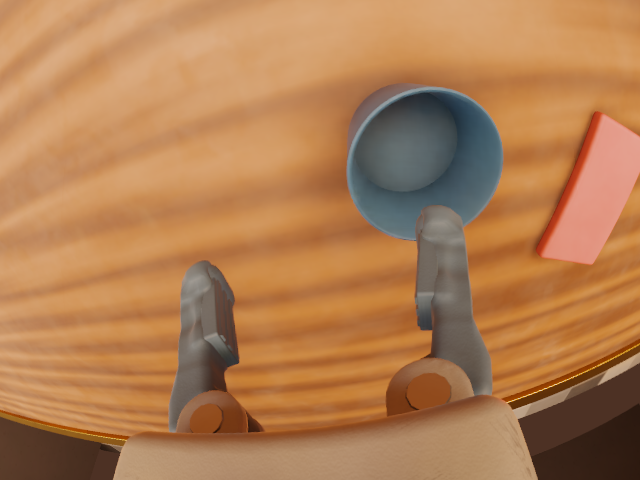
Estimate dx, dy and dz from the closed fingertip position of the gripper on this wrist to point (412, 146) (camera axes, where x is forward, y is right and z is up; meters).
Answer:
(0.065, 0.056, 0.062)

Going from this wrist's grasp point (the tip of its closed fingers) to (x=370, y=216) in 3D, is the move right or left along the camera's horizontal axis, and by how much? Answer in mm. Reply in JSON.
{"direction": "right", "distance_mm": 26}

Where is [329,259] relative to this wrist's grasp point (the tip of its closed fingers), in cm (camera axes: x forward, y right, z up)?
(12.2, 0.8, -0.8)

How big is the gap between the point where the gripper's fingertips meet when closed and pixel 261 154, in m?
0.103

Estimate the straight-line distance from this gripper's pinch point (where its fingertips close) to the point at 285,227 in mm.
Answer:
110

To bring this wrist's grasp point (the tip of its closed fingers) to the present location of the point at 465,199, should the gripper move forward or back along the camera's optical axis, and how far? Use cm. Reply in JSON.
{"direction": "forward", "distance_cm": 4.9}

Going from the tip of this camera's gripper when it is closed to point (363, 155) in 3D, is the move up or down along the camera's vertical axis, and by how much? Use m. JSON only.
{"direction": "up", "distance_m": 0.057}

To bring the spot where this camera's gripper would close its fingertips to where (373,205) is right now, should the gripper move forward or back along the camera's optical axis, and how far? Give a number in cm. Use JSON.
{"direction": "forward", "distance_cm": 5.4}

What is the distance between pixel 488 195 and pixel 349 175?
0.246 feet

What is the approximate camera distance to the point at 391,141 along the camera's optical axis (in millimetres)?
186

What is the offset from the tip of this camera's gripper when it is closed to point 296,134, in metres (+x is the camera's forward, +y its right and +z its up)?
(0.070, -0.013, 0.070)

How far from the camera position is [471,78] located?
171 mm

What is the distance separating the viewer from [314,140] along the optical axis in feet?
0.639

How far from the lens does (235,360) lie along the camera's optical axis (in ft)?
0.323

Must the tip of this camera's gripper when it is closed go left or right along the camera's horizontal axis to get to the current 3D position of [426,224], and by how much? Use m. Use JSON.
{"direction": "right", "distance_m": 0.035}

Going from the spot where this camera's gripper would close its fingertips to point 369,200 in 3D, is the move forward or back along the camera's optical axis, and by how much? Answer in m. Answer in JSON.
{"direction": "forward", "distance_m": 0.055}

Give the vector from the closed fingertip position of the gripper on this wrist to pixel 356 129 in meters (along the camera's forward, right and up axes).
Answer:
(0.021, 0.017, 0.056)

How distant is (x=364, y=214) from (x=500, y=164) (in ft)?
0.244

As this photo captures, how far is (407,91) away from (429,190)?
3.29 inches

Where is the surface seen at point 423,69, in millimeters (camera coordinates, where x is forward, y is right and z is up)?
(169, 61, 100)
